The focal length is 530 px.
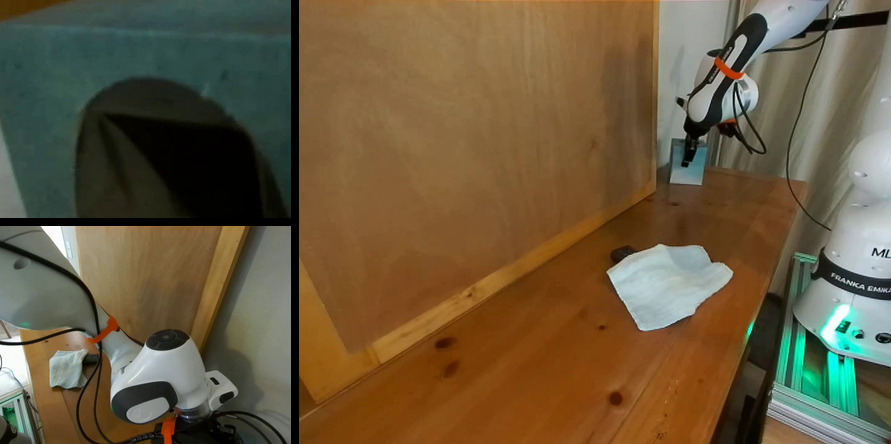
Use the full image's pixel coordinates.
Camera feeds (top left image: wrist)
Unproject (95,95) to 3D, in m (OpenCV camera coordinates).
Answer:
(-0.012, -0.003, 0.142)

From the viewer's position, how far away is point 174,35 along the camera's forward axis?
0.122m

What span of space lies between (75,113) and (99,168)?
16mm

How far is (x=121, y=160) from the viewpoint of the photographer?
14.6 centimetres

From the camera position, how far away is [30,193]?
16.9 centimetres

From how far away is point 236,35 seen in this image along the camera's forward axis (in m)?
0.114

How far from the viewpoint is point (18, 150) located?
16.4 cm

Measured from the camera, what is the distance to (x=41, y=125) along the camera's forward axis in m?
0.156

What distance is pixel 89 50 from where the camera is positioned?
0.136m

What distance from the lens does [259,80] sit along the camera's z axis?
0.114m

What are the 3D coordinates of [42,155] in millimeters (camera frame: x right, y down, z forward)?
(-28, 13, 160)

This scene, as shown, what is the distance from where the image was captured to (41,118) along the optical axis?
0.154 metres

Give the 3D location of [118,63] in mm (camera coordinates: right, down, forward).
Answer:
(-6, -11, 133)
